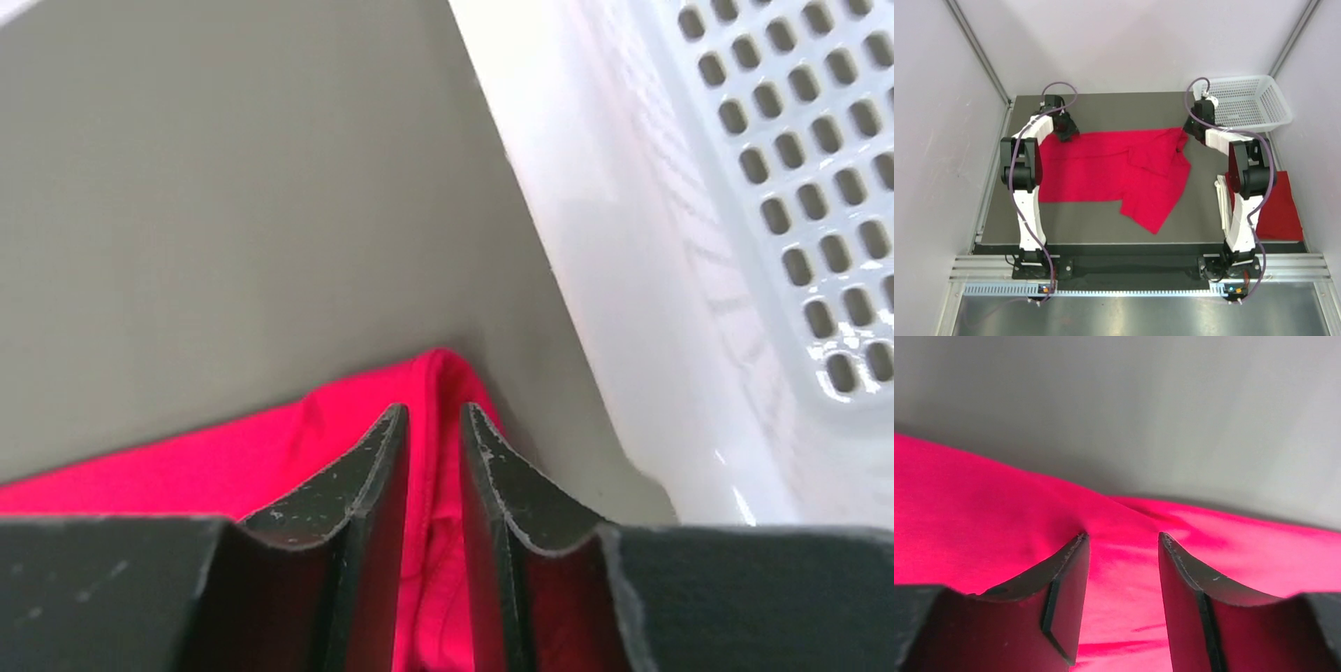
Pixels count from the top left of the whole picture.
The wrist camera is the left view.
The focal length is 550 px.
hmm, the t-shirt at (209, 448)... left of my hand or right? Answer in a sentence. The lateral correction needed for the t-shirt at (209, 448) is to the left.
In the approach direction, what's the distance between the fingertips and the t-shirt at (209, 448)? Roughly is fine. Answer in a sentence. Depth-wise, along the approach, the t-shirt at (209, 448) lies in front of the fingers by 3 centimeters.
